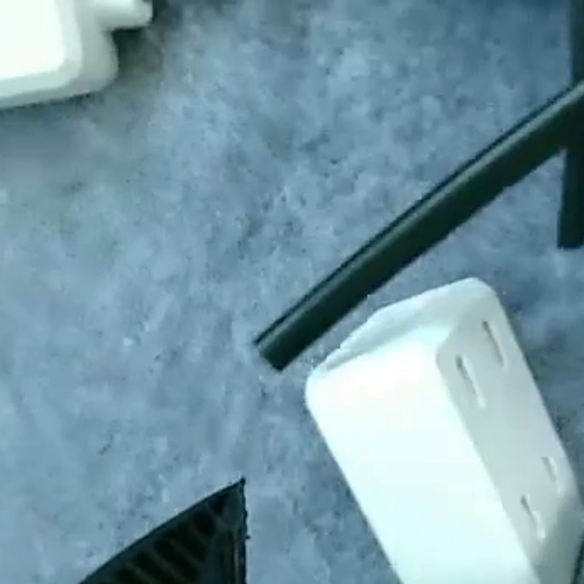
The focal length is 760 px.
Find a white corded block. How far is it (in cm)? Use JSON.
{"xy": [427, 407], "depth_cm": 10.0}
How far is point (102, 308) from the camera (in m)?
0.135
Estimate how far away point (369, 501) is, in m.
0.111
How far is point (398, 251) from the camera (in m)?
0.098
